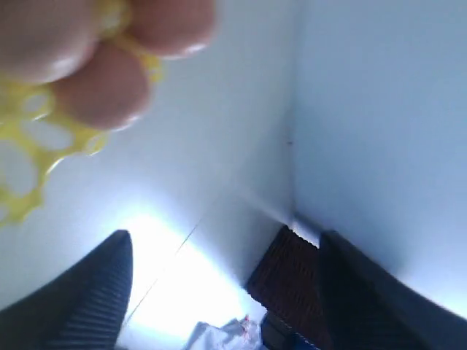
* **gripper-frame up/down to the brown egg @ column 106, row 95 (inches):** up by 1.6
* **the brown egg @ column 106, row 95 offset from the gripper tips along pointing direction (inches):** 2.7
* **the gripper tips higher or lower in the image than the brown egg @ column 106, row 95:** lower
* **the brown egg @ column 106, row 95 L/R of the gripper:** left
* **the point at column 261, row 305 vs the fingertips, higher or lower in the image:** lower
